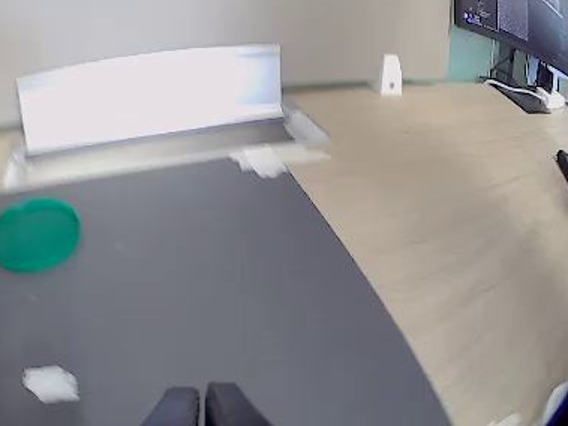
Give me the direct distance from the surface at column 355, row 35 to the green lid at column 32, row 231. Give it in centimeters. approximately 46.1 cm
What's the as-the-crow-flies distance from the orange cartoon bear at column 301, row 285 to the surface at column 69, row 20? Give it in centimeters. There isn't an orange cartoon bear in this view.
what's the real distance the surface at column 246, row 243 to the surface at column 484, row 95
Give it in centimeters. approximately 61.0 cm
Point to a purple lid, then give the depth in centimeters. I don't see any purple lid in this image.
